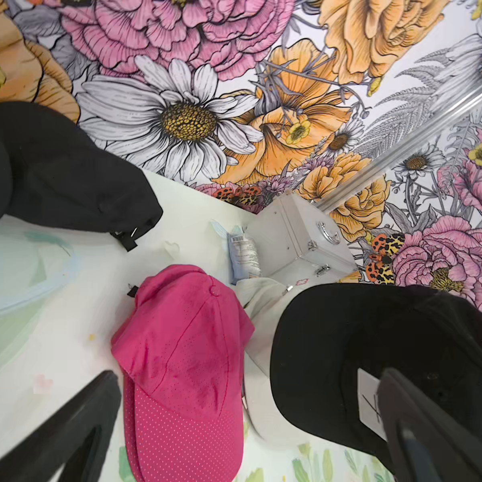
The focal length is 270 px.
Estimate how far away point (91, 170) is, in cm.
34.2
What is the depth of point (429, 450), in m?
0.075
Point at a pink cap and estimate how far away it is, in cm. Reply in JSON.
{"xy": [186, 332], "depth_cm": 35.1}
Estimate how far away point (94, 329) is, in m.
0.323
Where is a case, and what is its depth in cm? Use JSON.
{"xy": [304, 253], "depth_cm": 57.7}
